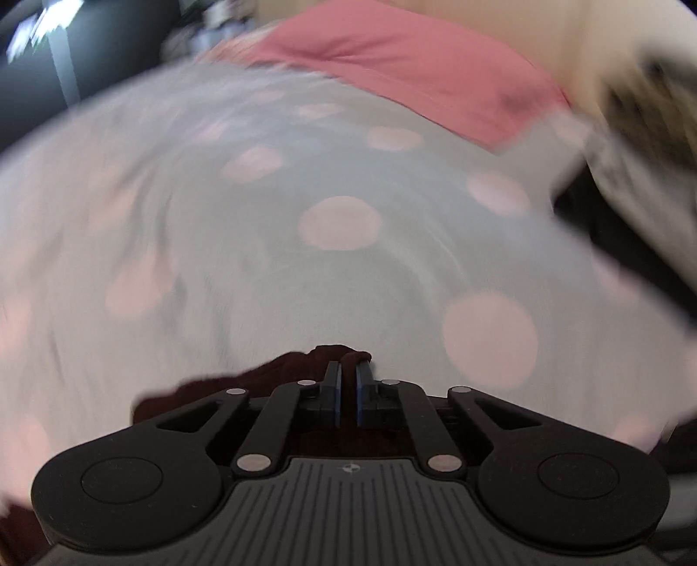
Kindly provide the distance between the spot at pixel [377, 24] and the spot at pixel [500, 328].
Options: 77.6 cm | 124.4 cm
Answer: 77.6 cm
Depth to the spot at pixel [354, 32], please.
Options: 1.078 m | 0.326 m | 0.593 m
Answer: 0.593 m
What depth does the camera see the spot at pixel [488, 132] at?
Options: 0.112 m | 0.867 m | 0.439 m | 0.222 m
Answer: 0.439 m
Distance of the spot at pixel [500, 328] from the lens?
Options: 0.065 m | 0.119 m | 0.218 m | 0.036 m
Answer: 0.218 m
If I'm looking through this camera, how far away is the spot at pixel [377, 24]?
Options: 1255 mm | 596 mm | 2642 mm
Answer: 596 mm
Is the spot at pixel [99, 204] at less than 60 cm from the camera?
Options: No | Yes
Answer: Yes
